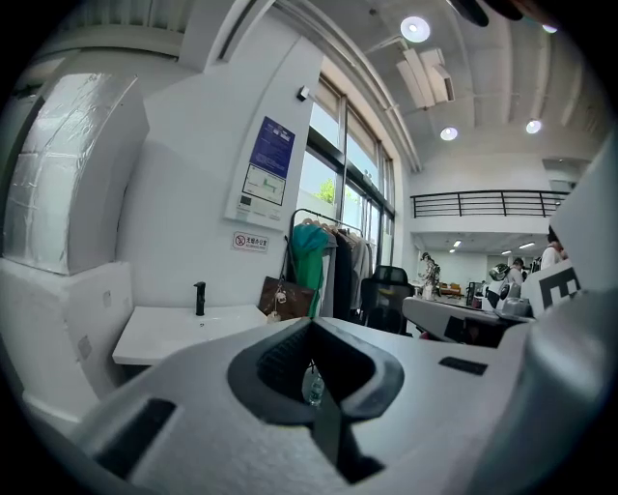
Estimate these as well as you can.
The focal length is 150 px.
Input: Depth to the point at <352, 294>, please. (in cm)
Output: 124.6 cm.
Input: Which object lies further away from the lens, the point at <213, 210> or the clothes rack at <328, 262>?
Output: The clothes rack at <328, 262>.
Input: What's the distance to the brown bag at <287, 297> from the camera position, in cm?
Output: 94.2 cm.
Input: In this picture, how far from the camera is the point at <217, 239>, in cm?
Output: 77.9 cm.
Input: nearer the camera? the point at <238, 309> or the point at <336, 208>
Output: The point at <238, 309>.
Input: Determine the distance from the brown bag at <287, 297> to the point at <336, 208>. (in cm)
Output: 147.6 cm.
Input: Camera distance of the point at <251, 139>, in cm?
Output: 82.8 cm.
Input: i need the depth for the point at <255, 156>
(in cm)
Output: 85.8 cm.
